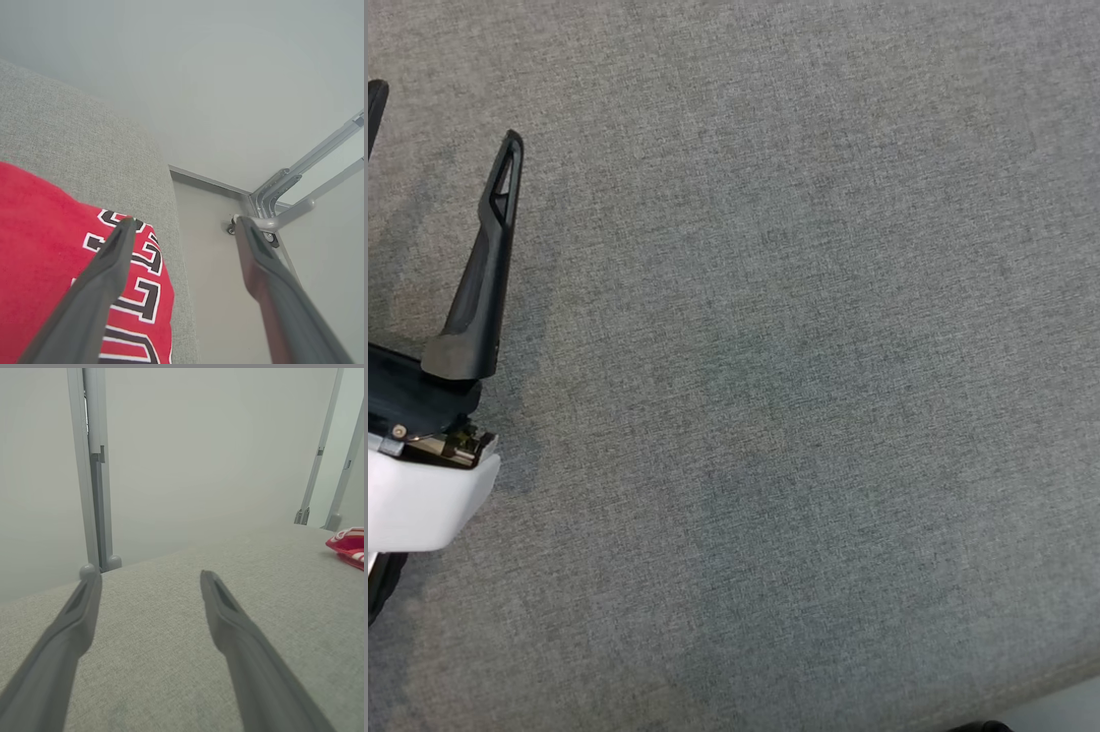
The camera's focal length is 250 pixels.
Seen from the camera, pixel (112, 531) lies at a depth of 60.4 cm.
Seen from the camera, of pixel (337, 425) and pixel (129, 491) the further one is pixel (337, 425).
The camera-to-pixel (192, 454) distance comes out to 68.0 cm.
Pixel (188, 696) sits 15.1 cm from the camera.
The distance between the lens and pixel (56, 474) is 46.6 cm.
